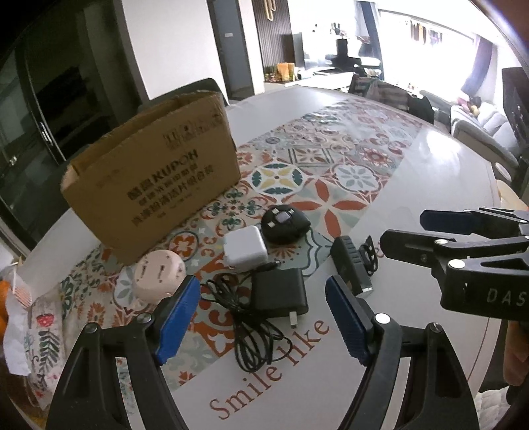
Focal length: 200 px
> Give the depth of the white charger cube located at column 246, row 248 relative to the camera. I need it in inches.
8.4 inches
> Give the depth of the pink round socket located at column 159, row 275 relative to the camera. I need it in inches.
7.8 inches
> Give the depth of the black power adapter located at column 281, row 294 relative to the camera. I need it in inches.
7.0 inches
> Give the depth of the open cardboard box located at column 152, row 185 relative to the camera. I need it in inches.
8.5 inches
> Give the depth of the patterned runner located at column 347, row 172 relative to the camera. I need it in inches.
12.5 inches
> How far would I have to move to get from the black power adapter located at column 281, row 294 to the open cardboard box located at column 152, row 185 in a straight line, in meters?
0.190 meters
